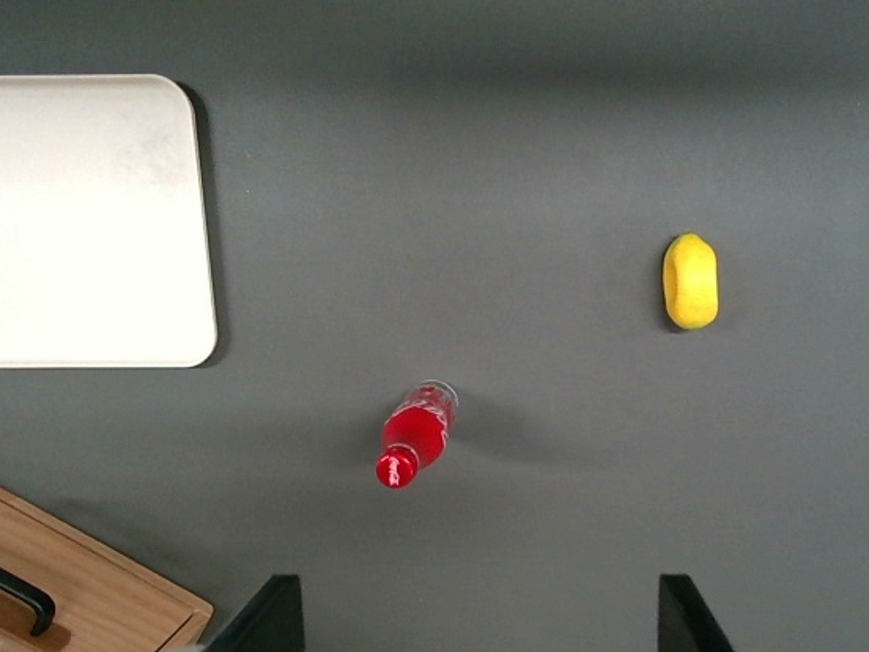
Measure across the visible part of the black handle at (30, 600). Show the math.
Actual size ≈ 5.3 cm
Opposite edges: (13, 575), (48, 626)
Apparent size = √((48 − 13)² + (626 − 575)²) = 62 px
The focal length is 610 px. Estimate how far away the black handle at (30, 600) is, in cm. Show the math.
Depth = focal length × actual size ÷ apparent size = 610 × 5.3 ÷ 62 = 52.1 cm
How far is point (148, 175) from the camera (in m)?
0.568
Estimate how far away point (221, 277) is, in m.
0.587
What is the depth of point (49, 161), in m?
0.567
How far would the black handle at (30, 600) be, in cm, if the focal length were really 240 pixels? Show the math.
Depth = focal length × actual size ÷ apparent size = 240 × 5.3 ÷ 62 = 20.5 cm
